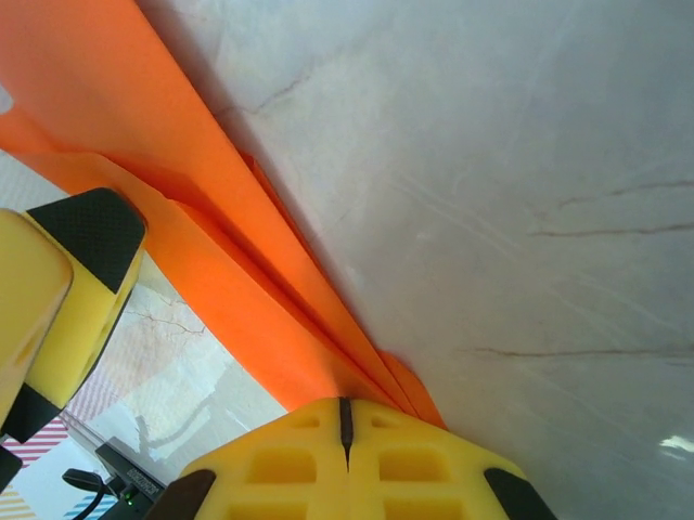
[request] Is the spot at pixel (178, 324) at a shallower depth than the spot at pixel (275, 449)? Answer yes or no.
[reply] No
